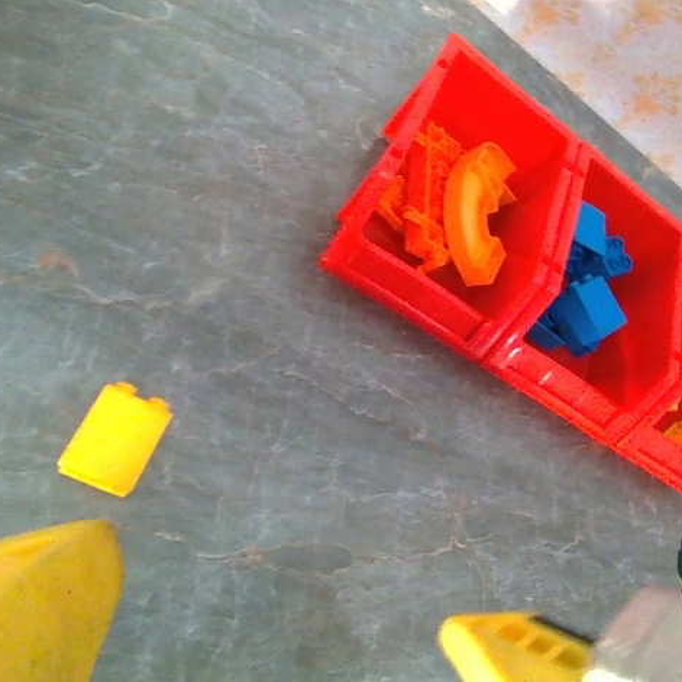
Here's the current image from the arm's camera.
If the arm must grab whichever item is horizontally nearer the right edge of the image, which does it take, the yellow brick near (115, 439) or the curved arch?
The curved arch
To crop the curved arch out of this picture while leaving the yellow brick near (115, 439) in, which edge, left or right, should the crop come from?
Right
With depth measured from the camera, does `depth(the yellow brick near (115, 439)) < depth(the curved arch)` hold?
Yes
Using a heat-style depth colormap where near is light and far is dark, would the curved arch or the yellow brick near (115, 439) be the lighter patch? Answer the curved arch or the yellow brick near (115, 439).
The yellow brick
